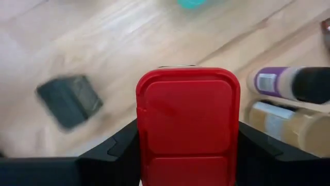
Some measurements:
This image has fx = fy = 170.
distance camera the red square box at x=188, y=128
I need it in millimetres. -> 77 mm
